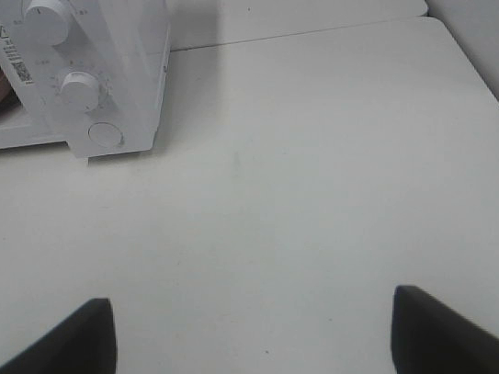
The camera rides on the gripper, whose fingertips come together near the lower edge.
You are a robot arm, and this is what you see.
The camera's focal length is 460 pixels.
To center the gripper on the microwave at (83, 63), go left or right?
Easy: left.
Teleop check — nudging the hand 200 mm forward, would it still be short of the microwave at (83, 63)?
Yes.
